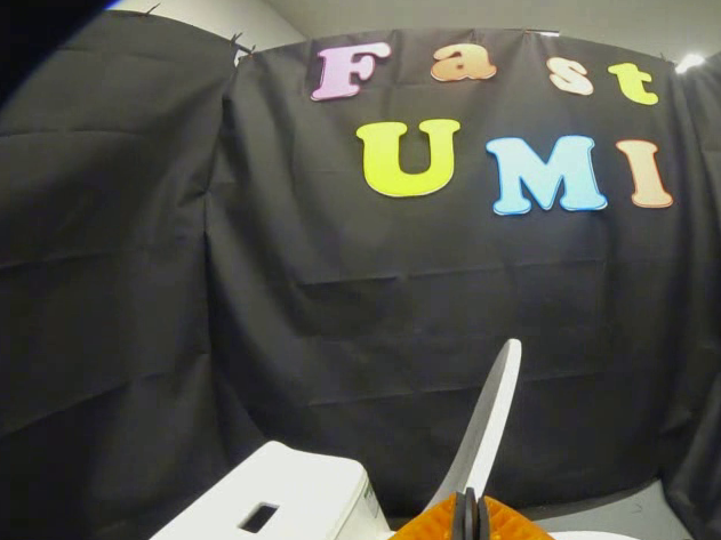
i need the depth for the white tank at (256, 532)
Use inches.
12.7 inches
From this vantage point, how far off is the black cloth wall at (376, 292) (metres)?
1.105 metres
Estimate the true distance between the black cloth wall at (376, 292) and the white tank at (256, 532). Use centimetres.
84.4 centimetres
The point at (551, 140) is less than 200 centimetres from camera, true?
Yes
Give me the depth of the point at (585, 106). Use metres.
1.063 metres
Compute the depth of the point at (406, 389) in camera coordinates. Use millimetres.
1047 millimetres
